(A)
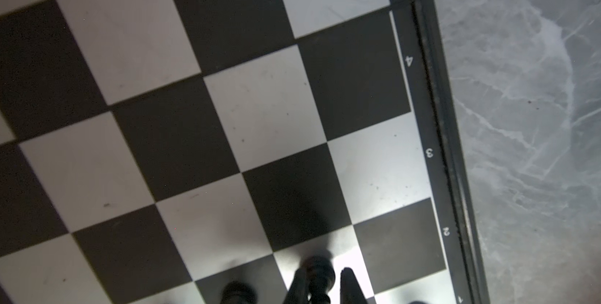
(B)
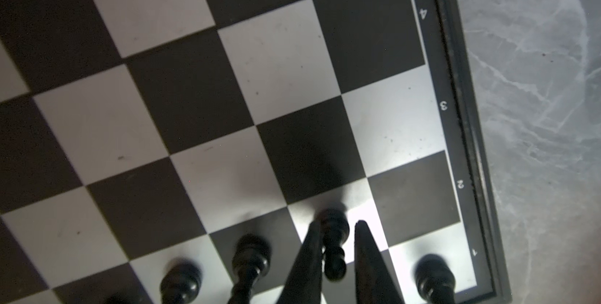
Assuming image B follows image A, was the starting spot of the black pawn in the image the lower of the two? yes
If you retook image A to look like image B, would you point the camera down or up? down
